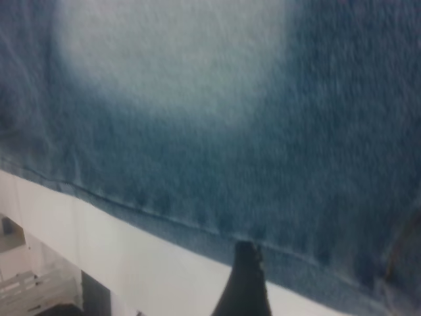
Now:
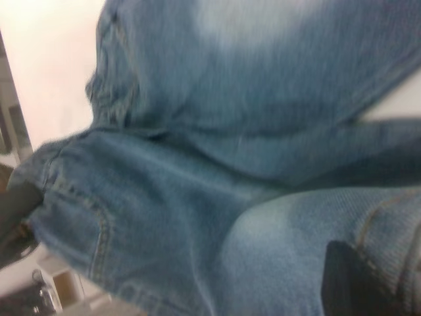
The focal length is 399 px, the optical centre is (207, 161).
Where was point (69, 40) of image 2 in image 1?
out of view
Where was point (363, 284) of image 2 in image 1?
on the gripper
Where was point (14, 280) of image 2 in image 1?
out of view
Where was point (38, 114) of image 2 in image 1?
out of view
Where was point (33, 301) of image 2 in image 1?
out of view
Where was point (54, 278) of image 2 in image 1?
out of view
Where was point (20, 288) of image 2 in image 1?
out of view
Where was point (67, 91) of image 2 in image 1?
out of view
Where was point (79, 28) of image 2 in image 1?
out of view
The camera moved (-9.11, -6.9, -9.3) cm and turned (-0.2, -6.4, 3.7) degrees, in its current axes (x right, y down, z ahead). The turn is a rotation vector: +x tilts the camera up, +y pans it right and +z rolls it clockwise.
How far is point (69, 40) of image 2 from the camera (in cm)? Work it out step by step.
Same point in image 1: out of view, so can't triangulate
Estimated depth ≈ 55.3 cm
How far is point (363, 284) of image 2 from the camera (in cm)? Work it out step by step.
Same point in image 1: it moves with the camera, so can't triangulate
Estimated depth ≈ 9.6 cm
